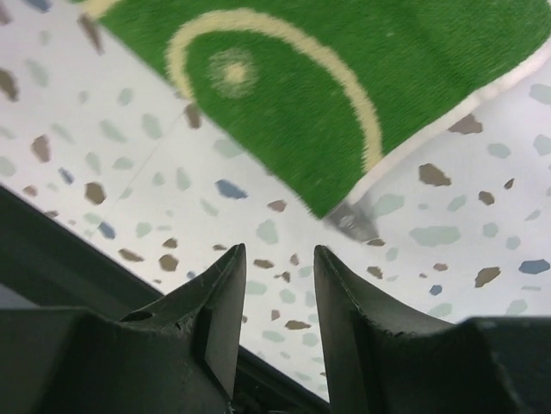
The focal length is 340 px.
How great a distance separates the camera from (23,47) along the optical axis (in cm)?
17.6

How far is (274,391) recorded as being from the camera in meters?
0.318

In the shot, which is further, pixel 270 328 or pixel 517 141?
pixel 270 328

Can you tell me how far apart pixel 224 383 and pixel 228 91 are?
0.367ft

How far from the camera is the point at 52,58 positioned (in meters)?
0.177

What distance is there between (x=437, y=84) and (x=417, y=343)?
0.117 meters

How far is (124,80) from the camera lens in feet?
0.581

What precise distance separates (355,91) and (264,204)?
9.0cm

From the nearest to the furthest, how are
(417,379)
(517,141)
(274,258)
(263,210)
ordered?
(417,379) < (517,141) < (263,210) < (274,258)

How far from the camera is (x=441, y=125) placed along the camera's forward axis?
0.138 meters

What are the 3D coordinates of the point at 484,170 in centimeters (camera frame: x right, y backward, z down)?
(10.3, -17.1, -2.1)

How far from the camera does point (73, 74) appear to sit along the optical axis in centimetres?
18.0

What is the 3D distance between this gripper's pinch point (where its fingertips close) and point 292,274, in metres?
0.093

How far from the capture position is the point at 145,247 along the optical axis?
24.9 cm

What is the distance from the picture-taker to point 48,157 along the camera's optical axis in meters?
0.216

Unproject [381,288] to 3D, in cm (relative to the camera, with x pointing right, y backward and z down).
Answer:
(6.8, -23.1, 5.2)

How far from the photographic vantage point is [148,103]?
0.597ft

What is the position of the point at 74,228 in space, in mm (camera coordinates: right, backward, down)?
(-155, -251, 12)

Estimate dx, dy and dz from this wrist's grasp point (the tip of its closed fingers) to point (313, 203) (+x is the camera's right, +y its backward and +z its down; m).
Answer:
(0.016, -0.010, -0.022)

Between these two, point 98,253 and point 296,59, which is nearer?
point 296,59

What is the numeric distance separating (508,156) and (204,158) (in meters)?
0.159

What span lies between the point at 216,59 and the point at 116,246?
173mm

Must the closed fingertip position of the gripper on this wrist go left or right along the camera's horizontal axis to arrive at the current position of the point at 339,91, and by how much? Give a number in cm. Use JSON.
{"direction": "right", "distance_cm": 2.6}

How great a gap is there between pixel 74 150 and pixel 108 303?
0.480 ft

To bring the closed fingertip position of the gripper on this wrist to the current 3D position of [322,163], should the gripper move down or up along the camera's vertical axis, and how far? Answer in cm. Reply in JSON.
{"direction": "up", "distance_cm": 4.0}

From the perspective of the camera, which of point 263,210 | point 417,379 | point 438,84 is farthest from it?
point 263,210

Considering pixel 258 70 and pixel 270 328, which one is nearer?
pixel 258 70
